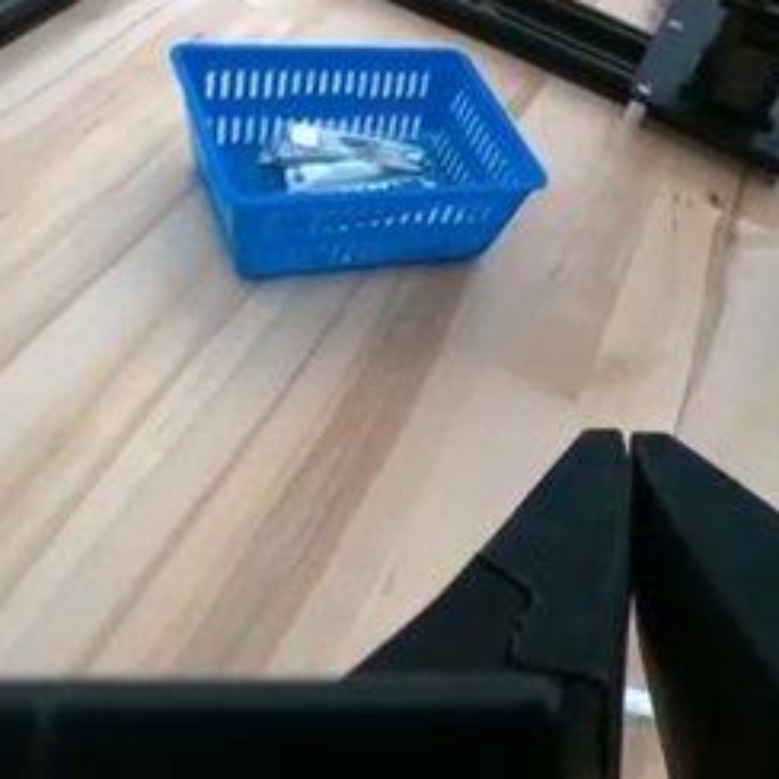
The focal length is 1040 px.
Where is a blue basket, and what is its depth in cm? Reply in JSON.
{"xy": [384, 90], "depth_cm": 53.9}
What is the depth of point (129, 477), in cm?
37.6
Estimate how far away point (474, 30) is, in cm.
68.0
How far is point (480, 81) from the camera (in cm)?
53.4
